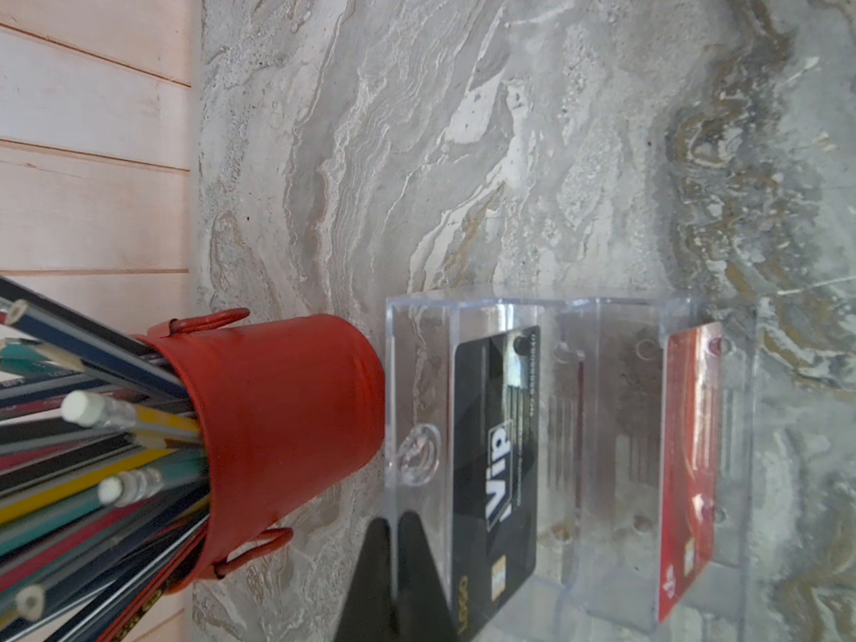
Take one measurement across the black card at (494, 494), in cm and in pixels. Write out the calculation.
Actual size: about 8.5 cm
Endpoints: (492, 617), (497, 334)
Size in pixels = sqrt((497 - 492)^2 + (617 - 334)^2) = 283 px
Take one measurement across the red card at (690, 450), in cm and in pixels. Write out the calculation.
Actual size: about 8.5 cm
Endpoints: (686, 589), (694, 329)
Size in pixels = sqrt((694 - 686)^2 + (589 - 329)^2) = 260 px
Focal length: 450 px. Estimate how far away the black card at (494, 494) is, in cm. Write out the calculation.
Distance from the camera = focal length * actual size / size in pixels = 450 * 8.5 / 283 = 13.5 cm
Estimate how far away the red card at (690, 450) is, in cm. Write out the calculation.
Distance from the camera = focal length * actual size / size in pixels = 450 * 8.5 / 260 = 14.7 cm
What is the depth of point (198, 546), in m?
0.174
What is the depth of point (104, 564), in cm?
12.7
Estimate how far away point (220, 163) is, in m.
0.326
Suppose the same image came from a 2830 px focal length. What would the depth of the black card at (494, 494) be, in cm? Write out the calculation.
Distance from the camera = focal length * actual size / size in pixels = 2830 * 8.5 / 283 = 85.0 cm
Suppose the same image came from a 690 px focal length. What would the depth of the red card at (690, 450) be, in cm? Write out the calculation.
Distance from the camera = focal length * actual size / size in pixels = 690 * 8.5 / 260 = 22.6 cm
